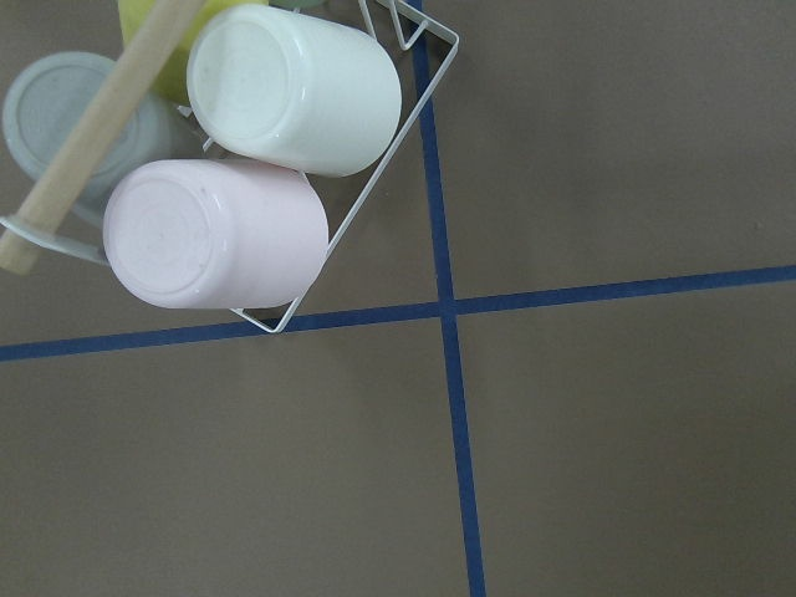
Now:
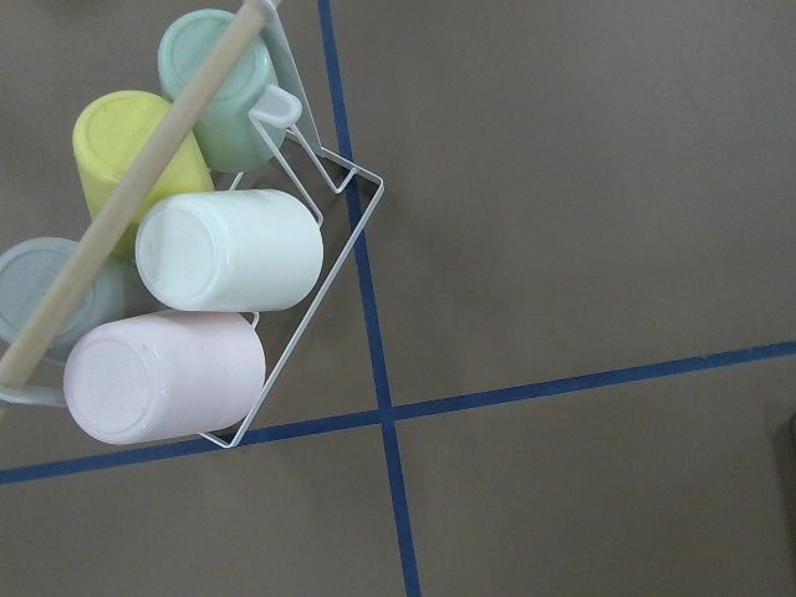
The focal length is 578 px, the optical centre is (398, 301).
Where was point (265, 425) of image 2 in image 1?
[313, 312]
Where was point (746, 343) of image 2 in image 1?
out of view
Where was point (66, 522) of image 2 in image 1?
[93, 402]
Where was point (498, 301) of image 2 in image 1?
[581, 189]
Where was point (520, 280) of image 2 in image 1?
[608, 166]
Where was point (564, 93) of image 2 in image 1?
out of view
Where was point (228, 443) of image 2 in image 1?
[272, 328]
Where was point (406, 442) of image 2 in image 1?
[467, 338]
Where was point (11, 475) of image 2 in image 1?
[32, 349]
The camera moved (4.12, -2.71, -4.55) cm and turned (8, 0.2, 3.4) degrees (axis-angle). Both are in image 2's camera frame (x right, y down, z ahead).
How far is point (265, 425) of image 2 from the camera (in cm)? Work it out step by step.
In image 1: (313, 312)
Lens distortion: small
Without the rotation = (313, 312) rotated by (-8, -0.2, -3.4) degrees = (313, 399)
Shift in x = 313 - 265 = 48 px
Pixels from centre = 313 - 398 = -85 px
Depth = (focal length · move right - pixels from centre · move ahead) / shift = (578 · 4.12 - (-85) · (-4.55)) / 48 = (2381.36 - 386.75) / 48 = 1994.61 / 48 = 41.6 cm
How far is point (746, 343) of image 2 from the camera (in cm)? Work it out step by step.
In image 1: out of view, so can't triangulate
Estimated depth ≈ 42.3 cm
